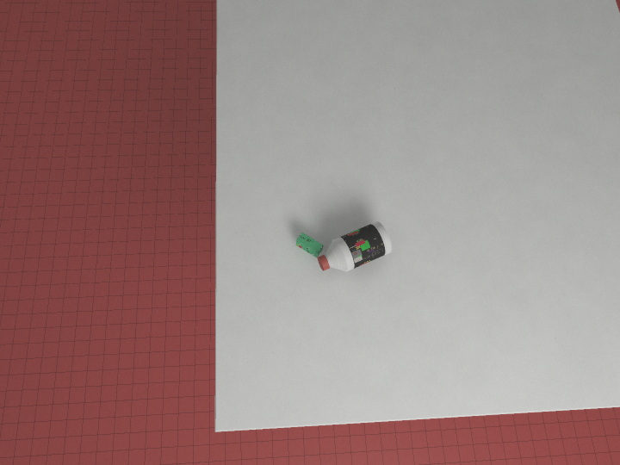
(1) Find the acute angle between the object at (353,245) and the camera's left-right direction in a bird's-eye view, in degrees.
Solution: 25
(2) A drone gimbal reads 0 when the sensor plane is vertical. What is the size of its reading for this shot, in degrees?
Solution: 69
